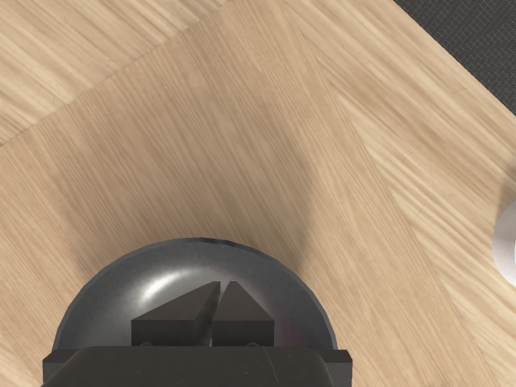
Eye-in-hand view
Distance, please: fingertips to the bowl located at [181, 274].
The separation between the fingertips and the bowl located at [181, 274] measures 0.055 m.

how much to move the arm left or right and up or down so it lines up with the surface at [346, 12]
The lateral and vertical move bringing the gripper in line with the surface at [346, 12] is 0.089 m right and 0.194 m up.

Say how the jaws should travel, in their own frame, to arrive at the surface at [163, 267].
Relative to the gripper's fingertips, the surface at [163, 267] is positioned 0.049 m left, 0.002 m up and 0.030 m forward.

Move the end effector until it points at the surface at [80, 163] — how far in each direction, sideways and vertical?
Aiming the tool tip at the surface at [80, 163] without moving forward requires 0.116 m left and 0.079 m up.

